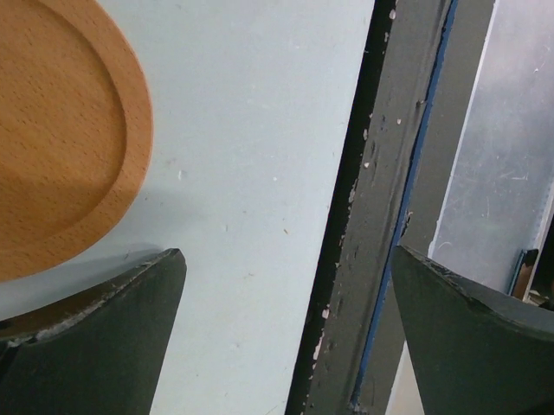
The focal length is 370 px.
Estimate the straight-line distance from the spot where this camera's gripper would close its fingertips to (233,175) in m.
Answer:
0.042

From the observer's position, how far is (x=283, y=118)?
17.4cm

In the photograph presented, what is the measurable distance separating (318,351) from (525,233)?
1.365 feet

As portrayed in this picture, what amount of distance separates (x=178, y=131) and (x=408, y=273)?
3.85 inches

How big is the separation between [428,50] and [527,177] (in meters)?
0.301

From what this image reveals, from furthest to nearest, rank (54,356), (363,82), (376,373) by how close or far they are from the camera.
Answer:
(376,373) > (363,82) > (54,356)

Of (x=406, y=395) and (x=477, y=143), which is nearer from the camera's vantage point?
(x=477, y=143)

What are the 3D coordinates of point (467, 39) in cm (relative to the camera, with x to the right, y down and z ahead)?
(13.5, -12.0, 25.9)

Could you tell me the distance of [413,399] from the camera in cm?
36.6

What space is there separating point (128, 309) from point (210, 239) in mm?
64

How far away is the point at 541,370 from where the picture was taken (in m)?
0.059

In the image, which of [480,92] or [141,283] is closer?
[141,283]

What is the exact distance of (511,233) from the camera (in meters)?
0.454

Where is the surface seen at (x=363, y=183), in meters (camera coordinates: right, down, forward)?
(0.052, -0.014, 0.224)

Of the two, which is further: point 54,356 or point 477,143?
point 477,143

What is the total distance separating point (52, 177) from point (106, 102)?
28 millimetres

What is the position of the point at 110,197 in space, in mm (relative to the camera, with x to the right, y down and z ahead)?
(-55, -3, 124)

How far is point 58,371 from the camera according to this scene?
2.85 inches

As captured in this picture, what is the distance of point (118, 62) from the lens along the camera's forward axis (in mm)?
115

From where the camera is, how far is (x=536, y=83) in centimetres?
38.2

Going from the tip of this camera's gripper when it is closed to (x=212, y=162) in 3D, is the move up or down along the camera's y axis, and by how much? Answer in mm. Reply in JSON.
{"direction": "up", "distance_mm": 38}

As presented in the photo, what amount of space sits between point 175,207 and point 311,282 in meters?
0.102

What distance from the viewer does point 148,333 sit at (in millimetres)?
116

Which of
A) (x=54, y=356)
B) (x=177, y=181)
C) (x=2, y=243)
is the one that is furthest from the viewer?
(x=177, y=181)

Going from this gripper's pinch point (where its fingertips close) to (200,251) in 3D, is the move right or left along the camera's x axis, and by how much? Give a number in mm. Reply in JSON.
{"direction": "left", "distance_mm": 36}

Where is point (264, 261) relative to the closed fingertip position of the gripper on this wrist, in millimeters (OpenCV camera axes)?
(-9, 8, 40)

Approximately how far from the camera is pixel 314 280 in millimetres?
222
